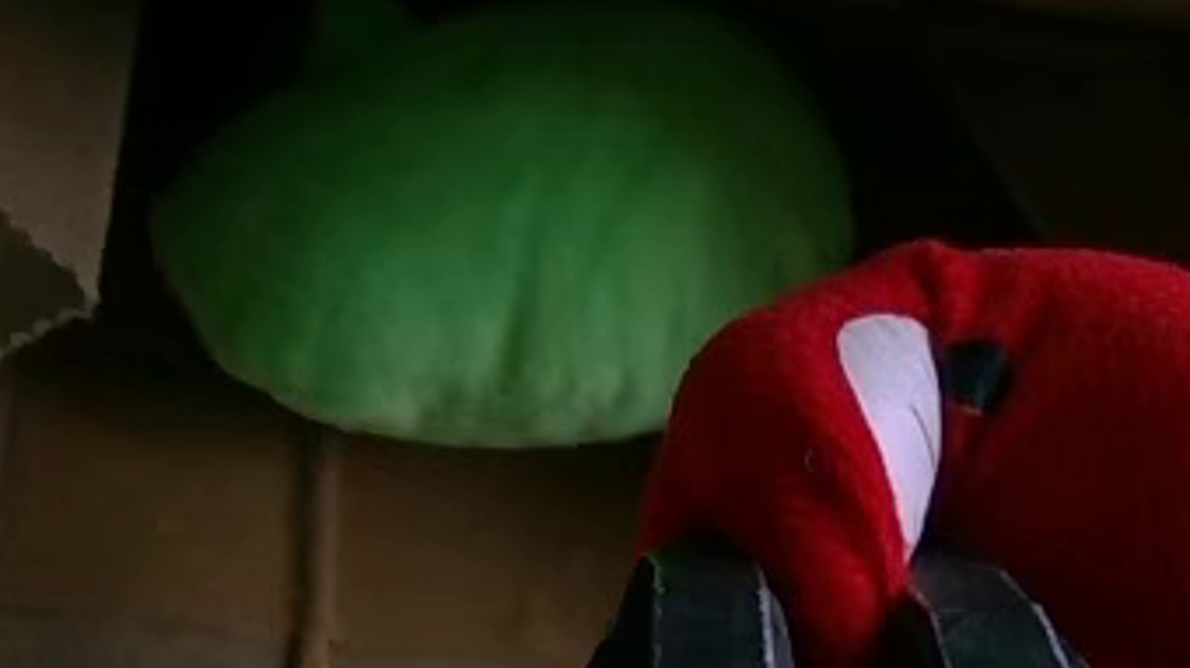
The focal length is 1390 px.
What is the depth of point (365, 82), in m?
0.184
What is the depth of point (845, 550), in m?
0.081
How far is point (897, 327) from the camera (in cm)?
9.9
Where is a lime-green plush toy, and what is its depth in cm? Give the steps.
Pixel: (481, 239)
Edge pixels: (159, 201), (848, 237)
Span in the image = √((848 − 159)² + (237 − 201)²) = 690 px
Real span ≈ 9.4 cm
Depth = focal length × real span ÷ span in the image = 1390 × 9.4 ÷ 690 = 18.9 cm
